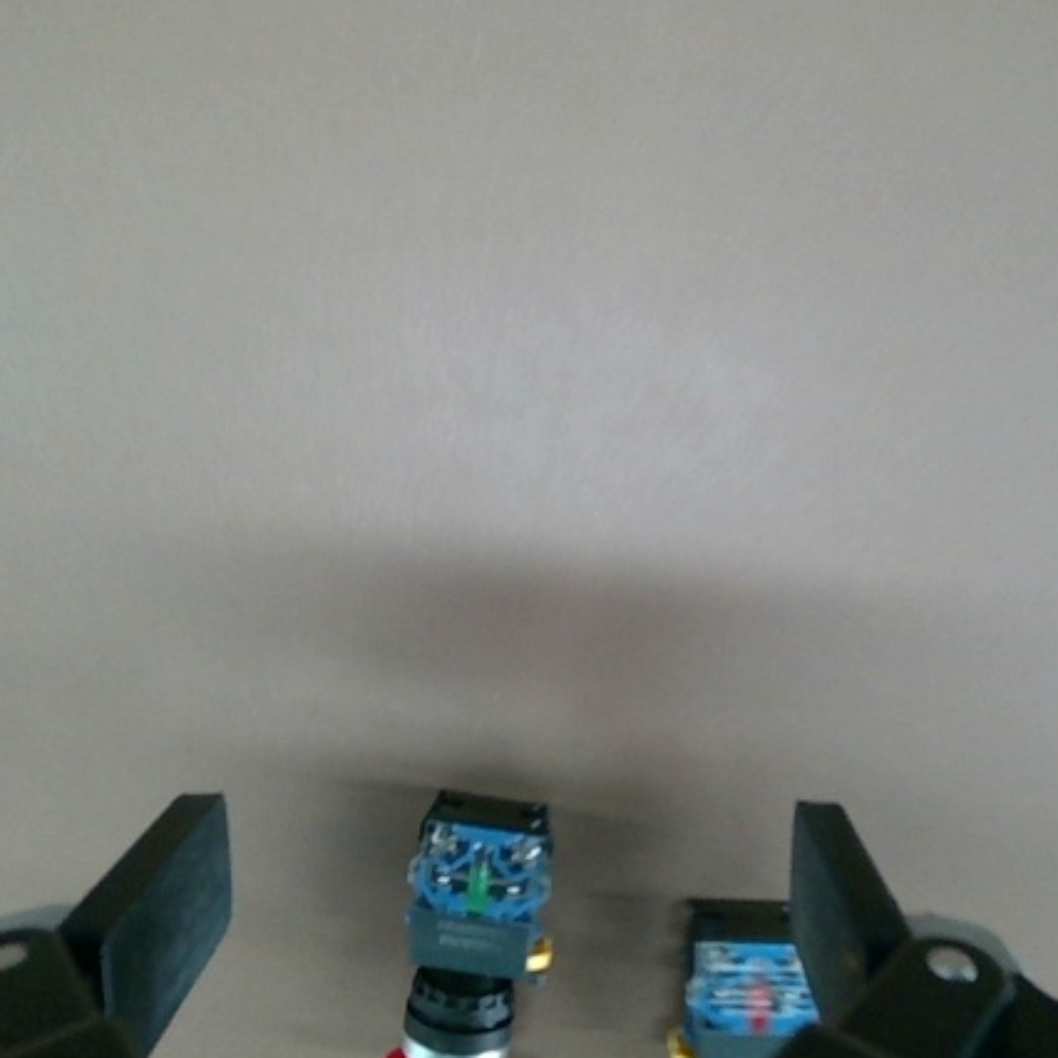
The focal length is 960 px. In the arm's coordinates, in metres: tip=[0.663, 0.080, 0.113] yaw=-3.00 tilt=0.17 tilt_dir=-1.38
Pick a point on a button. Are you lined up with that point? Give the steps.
Button: at (478, 895)
Where the gripper would land: (545, 700)
Gap right in the picture ≈ -0.018 m
Gap up in the picture ≈ -0.046 m
Picture right, in the arm's axes = (cos(yaw), sin(yaw)) = (cos(-3.00), sin(-3.00)) = (-0.990, -0.141)
Picture up, in the arm's axes = (-sin(yaw), cos(yaw)) = (0.141, -0.990)
Move = gap right × picture right + gap up × picture up = -0.018 × (-0.990, -0.141) + (-0.046) × (0.141, -0.990) = (0.011, 0.048) m
New position = tip + move = (0.663, 0.080) + (0.011, 0.048) = (0.674, 0.128) m
Length of the move = √(0.011² + 0.048²) = 0.049 m
Lined up (within 0.02 m)? 0.049 ≥ 0.02, so no
